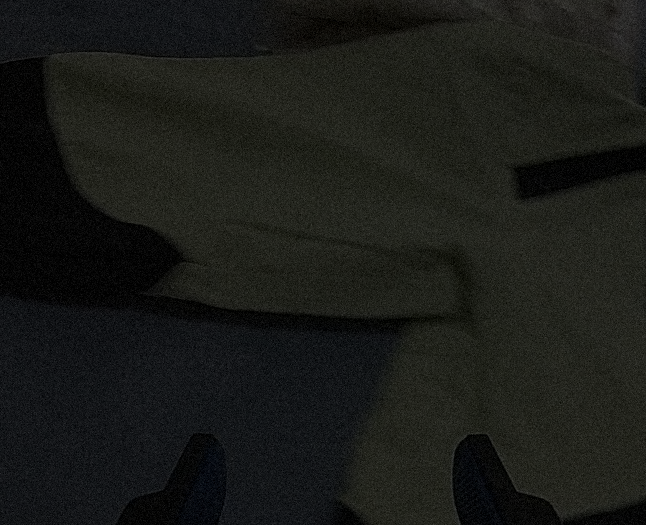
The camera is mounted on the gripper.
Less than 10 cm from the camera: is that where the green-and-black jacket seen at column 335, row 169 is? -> no
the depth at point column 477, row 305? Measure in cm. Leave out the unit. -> 24.7
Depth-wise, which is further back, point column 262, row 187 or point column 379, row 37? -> point column 379, row 37
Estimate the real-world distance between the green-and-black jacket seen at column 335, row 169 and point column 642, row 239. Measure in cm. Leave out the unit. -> 21.9
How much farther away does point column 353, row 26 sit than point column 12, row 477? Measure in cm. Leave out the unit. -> 18.5
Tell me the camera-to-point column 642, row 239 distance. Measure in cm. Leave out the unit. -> 33.2
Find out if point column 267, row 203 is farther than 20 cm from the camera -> yes
